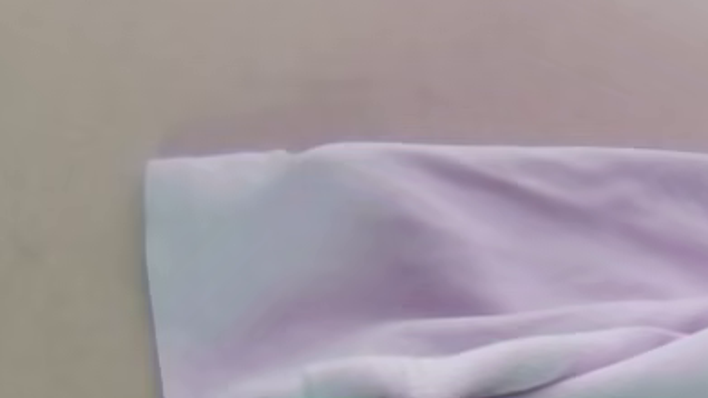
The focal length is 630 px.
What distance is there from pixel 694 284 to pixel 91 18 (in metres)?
0.302

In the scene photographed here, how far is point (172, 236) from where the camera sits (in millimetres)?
221

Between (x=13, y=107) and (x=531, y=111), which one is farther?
(x=531, y=111)

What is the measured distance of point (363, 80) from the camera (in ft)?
0.867

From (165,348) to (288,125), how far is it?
0.099m

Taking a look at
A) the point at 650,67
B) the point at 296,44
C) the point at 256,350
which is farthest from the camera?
the point at 650,67

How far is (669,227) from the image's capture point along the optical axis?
27.9 cm

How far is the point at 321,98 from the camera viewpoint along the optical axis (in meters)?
0.257

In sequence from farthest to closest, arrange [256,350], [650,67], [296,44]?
1. [650,67]
2. [296,44]
3. [256,350]

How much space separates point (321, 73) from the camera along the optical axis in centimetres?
26.0

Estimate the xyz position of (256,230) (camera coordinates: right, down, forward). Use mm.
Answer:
(-35, 11, 222)

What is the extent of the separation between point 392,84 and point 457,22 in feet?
0.167

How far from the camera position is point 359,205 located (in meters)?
0.227

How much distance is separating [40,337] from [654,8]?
1.189ft

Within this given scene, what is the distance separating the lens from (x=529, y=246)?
248 millimetres

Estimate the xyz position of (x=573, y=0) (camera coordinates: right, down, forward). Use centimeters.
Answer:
(11.7, -11.1, 31.5)

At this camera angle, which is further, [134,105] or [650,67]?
[650,67]

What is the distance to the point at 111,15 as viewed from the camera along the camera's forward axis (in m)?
0.240

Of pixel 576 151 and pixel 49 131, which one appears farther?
pixel 576 151

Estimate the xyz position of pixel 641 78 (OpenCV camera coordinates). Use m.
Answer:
(0.157, -0.070, 0.315)

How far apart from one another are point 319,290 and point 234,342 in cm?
3.6

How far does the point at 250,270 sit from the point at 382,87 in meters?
0.100

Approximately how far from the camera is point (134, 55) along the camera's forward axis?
0.785 ft
